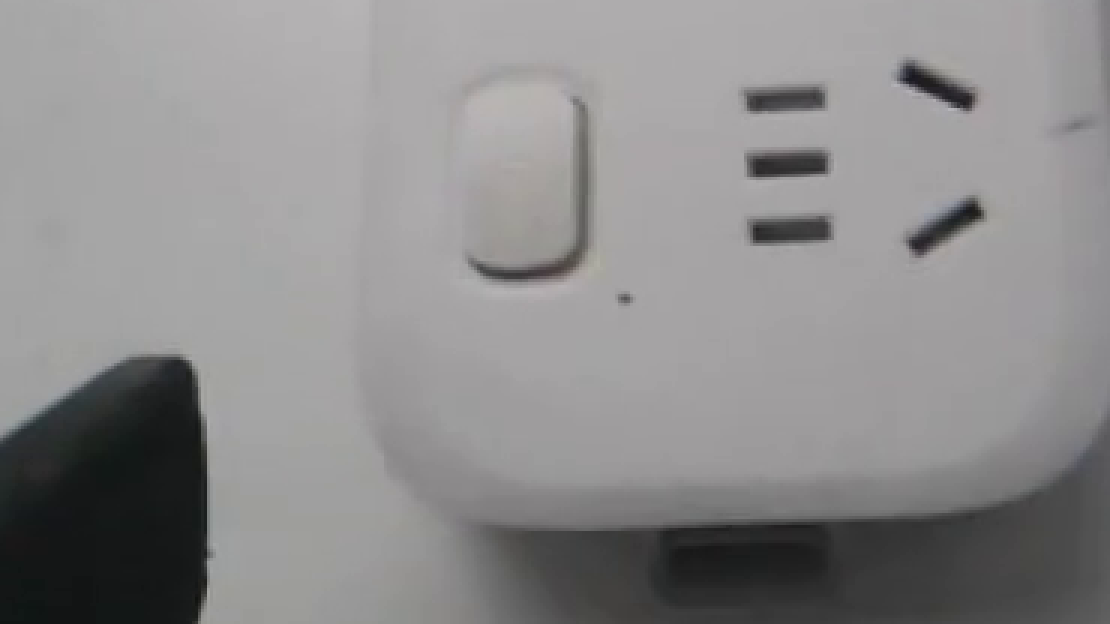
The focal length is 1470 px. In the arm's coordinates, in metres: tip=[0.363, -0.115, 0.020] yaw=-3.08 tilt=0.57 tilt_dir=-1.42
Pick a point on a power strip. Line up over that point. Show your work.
Power strip: pixel (742, 226)
Spot straight below the gripper: (692, 515)
Error right in the picture ≈ 0.005 m
Error up in the picture ≈ 0.026 m
Picture right, in the arm's axes = (cos(yaw), sin(yaw)) = (cos(-3.08), sin(-3.08)) = (-0.998, -0.062)
Picture up, in the arm's axes = (-sin(yaw), cos(yaw)) = (0.062, -0.998)
Move = error right × picture right + error up × picture up = 0.005 × (-0.998, -0.062) + 0.026 × (0.062, -0.998) = (-0.003, -0.026) m
Goal = tip + move = (0.363, -0.115) + (-0.003, -0.026) = (0.360, -0.141) m
Length of the move = √((-0.003)² + (-0.026)²) = 0.026 m
Lined up already (within 0.02 m)? 0.026 ≥ 0.02, so no
